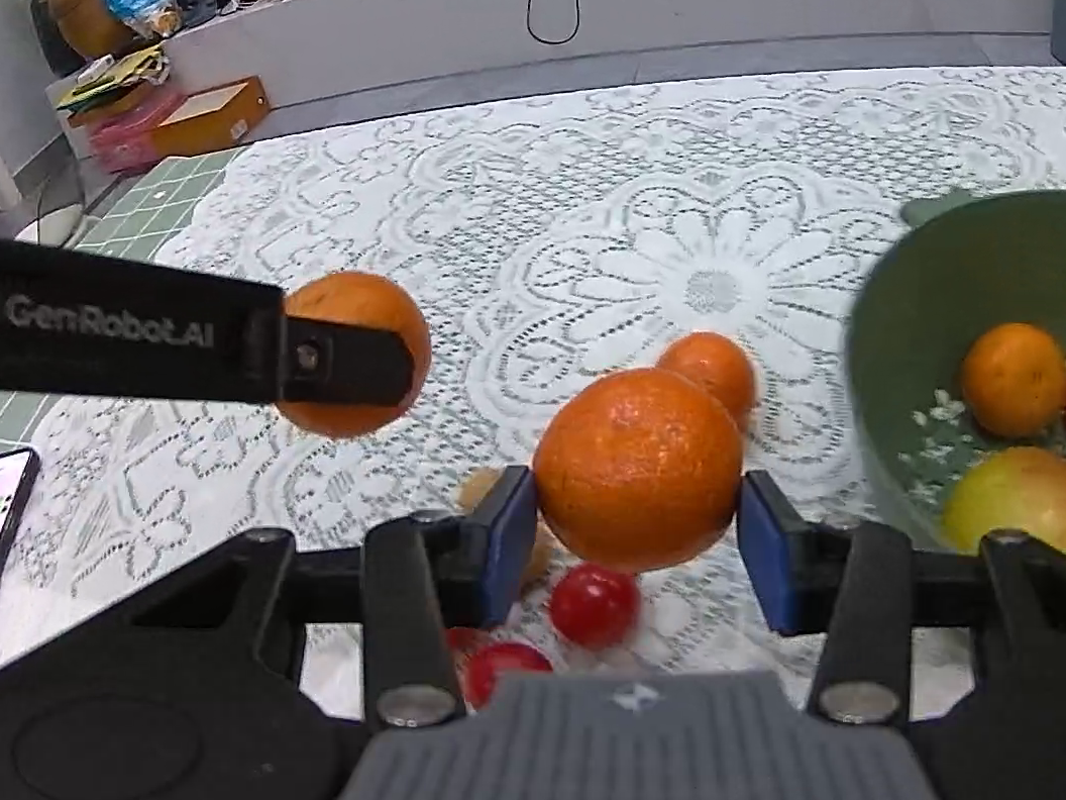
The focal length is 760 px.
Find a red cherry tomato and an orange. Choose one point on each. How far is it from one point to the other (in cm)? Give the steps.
Red cherry tomato: pixel (591, 605), depth ≈ 23.7 cm
Orange: pixel (636, 468), depth ≈ 14.1 cm
Offset across the image ≈ 7.0 cm
Depth offset = 23.7 - 14.1 = 9.6 cm
Distance = √(offset across the image² + depth offset²) = √(7.0² + 9.6²) = 11.9 cm
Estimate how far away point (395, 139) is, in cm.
60.1
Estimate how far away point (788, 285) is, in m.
0.383
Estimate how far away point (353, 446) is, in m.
0.342
